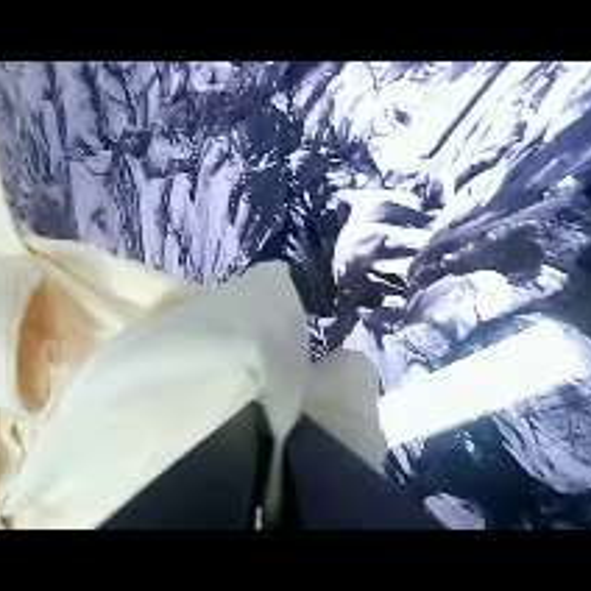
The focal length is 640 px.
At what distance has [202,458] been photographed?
0.124 metres

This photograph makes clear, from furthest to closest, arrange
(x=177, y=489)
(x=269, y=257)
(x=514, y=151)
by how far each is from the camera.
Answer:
(x=269, y=257) > (x=514, y=151) > (x=177, y=489)

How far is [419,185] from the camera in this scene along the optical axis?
0.274 metres

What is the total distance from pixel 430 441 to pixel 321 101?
161 mm

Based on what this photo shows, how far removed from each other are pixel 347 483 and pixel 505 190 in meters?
0.177

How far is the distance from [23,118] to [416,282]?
263 millimetres

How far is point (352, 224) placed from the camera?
29.4 cm

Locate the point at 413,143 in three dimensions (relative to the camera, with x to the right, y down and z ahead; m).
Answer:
(0.049, -0.062, 0.271)

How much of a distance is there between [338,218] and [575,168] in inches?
3.88

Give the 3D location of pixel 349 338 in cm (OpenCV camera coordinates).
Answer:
(2.6, 2.1, 30.8)

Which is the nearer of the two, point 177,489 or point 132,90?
point 177,489

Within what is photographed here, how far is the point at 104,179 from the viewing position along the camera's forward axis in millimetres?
366

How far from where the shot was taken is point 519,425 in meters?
0.274

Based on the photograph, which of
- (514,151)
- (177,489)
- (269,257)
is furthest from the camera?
(269,257)

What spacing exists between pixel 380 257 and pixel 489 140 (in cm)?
6.6

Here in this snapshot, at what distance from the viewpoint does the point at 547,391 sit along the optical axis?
0.265 m

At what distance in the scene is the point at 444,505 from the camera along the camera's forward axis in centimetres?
30.1

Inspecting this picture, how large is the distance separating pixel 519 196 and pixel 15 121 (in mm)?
302

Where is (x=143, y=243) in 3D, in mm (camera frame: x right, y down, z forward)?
(-87, -29, 362)

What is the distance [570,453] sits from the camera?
0.869 feet

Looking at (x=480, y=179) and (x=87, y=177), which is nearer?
(x=480, y=179)

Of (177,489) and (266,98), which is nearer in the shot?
(177,489)

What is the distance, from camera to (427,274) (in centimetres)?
28.1
